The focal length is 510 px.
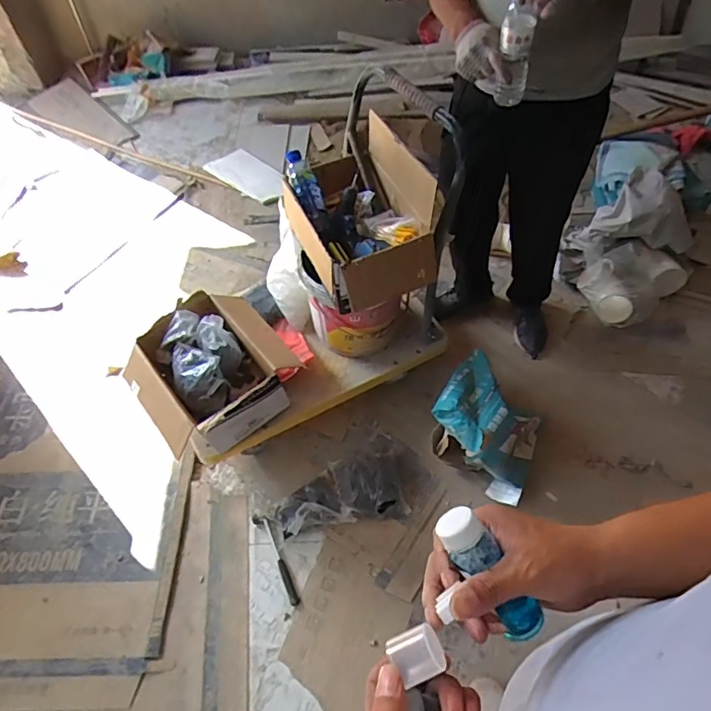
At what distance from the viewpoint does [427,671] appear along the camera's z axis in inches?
13.73

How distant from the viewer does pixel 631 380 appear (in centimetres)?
172.2

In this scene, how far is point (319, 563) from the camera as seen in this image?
1.398 metres

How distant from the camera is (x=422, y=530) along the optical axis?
4.759ft

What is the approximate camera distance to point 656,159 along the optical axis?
1.886 meters

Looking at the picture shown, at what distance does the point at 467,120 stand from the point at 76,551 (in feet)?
4.901

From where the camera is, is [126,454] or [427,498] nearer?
[427,498]

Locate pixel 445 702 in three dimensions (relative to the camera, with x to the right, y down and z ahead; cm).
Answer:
(6.2, 24.1, 35.4)

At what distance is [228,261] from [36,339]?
0.751m

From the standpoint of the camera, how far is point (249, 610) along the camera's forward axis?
1.344 metres

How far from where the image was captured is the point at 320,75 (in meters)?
2.496

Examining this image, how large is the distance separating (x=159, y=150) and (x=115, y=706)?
2.312m

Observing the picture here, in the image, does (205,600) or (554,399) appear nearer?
(205,600)

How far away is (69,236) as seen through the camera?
215.3cm

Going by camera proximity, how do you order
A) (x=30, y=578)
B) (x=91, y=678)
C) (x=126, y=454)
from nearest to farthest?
1. (x=91, y=678)
2. (x=30, y=578)
3. (x=126, y=454)

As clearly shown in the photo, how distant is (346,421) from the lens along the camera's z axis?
163.6 centimetres

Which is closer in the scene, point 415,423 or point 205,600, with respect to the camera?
point 205,600

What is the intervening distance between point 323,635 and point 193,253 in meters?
1.531

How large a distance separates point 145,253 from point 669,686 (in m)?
2.232

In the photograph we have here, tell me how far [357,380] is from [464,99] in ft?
2.640

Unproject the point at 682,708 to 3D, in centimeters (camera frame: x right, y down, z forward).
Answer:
(14.3, 15.4, 22.3)

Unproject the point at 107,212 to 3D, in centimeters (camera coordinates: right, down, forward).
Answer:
(-108.7, -62.6, 223.5)

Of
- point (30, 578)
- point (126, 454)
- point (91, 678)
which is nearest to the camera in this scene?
point (91, 678)
